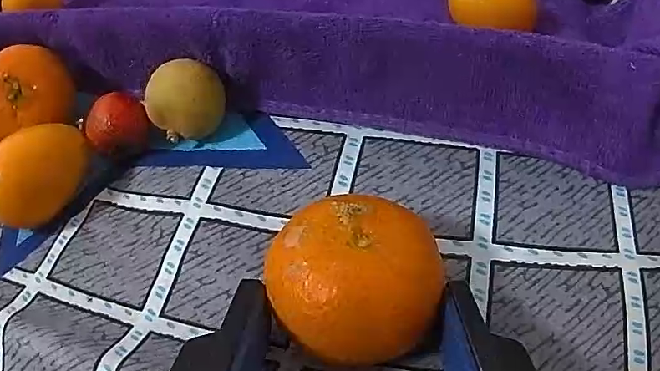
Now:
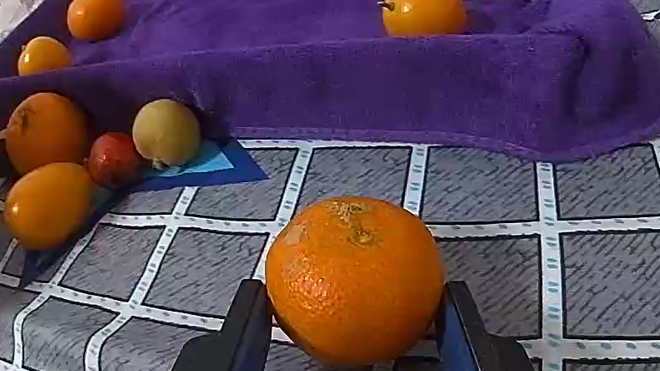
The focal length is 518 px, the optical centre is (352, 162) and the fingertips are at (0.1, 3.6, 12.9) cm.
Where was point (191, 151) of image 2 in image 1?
[214, 123]
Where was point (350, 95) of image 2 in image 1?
[413, 83]
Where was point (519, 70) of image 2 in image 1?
[611, 86]
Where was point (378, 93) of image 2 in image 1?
[448, 85]
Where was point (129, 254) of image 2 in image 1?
[136, 245]
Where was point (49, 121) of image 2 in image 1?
[37, 70]
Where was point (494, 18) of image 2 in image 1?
[560, 18]
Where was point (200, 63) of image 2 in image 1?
[236, 24]
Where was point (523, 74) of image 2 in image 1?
[614, 91]
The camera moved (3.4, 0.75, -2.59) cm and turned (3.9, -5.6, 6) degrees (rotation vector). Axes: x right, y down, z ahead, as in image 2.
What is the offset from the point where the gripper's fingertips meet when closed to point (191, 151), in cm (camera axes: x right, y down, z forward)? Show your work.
Match in image 1: (214, 123)
Lens distortion: small
Without the rotation = (214, 123) rotated by (-3.9, 5.6, -6) degrees = (266, 170)
Shift in x = 266 - 191 = 75 px
Pixels from centre = 266 - 352 = -86 px
Depth = (focal length * move right - pixels from centre * move ahead) / shift = (518 * 3.4 - (-86) * (-2.59)) / 75 = (1761.2 - 222.74) / 75 = 1538.46 / 75 = 20.5 cm
Right of the camera ~ -6.6 cm
Down from the camera ~ -0.5 cm
From the fingertips = (right, down, depth) - fingertips = (-6.6, -0.5, 20.5) - (0.1, 3.6, 12.9) = (-6.7, -4.1, 7.6) cm
Between the fingers? no
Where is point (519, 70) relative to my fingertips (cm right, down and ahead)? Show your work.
Match in image 1: (611, 86)
Lens distortion: too large to triangulate
Estimated depth ~ 15.3 cm
Right of the camera ~ 5.2 cm
Down from the camera ~ -2.9 cm
From the fingertips = (right, down, depth) - fingertips = (5.2, -2.9, 15.3) - (0.1, 3.6, 12.9) = (5.1, -6.5, 2.4) cm
Between the fingers? no
